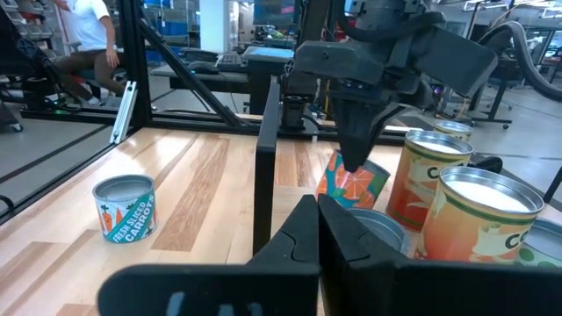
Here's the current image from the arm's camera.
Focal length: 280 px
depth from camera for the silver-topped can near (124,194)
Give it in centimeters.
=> 34.3 centimeters
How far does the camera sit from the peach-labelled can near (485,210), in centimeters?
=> 19.7 centimeters
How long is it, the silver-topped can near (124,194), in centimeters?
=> 8.4 centimeters
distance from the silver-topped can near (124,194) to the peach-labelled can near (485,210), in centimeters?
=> 36.6 centimeters
